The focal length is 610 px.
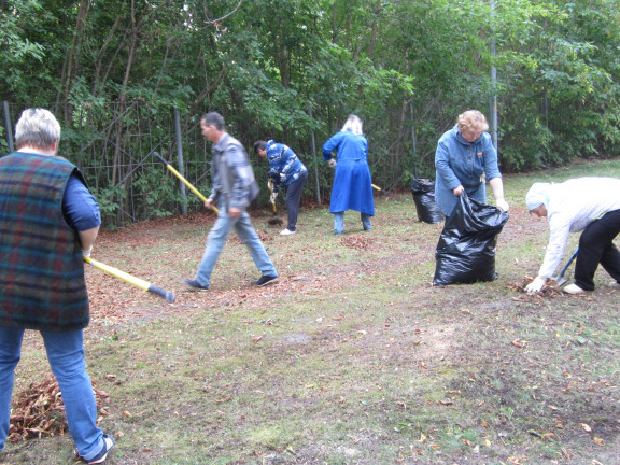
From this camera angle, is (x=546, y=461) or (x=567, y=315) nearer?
(x=546, y=461)

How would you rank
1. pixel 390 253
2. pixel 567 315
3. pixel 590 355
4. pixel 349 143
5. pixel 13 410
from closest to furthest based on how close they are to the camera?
pixel 13 410 → pixel 590 355 → pixel 567 315 → pixel 390 253 → pixel 349 143

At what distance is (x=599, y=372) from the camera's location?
3.79 meters

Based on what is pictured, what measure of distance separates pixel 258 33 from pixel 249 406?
9.00m

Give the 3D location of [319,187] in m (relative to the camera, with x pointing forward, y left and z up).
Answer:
(13.04, -0.19, 0.96)

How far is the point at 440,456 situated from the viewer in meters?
2.96

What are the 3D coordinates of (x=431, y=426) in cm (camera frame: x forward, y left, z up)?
(321, -63, -102)

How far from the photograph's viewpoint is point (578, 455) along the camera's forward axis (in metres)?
2.97

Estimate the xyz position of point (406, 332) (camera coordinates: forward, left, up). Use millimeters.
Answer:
(4573, -719, -744)

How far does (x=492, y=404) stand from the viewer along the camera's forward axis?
135 inches

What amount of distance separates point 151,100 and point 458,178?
5820 millimetres

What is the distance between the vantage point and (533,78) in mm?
16723

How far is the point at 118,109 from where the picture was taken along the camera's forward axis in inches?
390

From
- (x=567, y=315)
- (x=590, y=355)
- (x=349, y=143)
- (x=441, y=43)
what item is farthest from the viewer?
(x=441, y=43)

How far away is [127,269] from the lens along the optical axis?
730 centimetres

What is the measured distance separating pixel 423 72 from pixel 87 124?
296 inches

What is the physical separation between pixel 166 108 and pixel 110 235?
2.45m

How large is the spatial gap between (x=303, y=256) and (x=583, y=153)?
17.0m

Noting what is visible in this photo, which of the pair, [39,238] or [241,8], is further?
[241,8]

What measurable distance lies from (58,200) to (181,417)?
4.80 ft

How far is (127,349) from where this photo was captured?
14.6 feet

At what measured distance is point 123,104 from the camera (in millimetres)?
9916

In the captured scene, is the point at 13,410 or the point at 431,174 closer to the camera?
the point at 13,410
